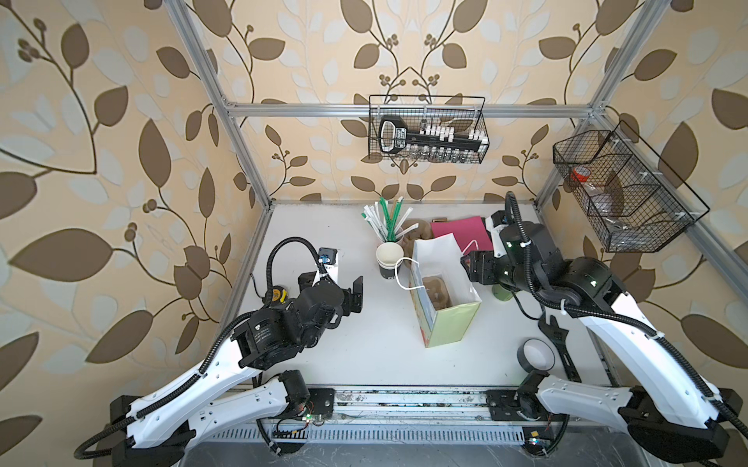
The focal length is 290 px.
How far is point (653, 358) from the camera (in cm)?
37.9
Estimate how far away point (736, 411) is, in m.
0.38
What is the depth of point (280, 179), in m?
1.19
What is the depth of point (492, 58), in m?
0.83
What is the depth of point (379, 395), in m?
0.77
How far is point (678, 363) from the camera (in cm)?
38.1
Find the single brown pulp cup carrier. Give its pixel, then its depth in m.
(435, 287), 0.955 m
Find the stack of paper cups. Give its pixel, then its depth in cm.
(388, 253), 91.7 cm
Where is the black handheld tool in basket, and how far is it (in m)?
(394, 136), 0.853 m
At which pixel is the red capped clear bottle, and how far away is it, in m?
(579, 173), 0.882 m
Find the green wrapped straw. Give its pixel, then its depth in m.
(391, 219), 0.975 m
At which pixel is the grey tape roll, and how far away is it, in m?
(533, 355), 0.836 m
